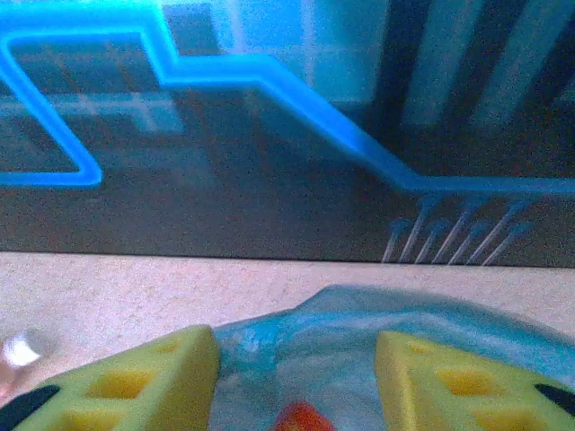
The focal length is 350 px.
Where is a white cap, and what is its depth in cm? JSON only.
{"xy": [22, 349], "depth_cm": 33.4}
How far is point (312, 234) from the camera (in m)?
0.36
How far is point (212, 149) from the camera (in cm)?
26.4
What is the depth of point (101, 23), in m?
0.19
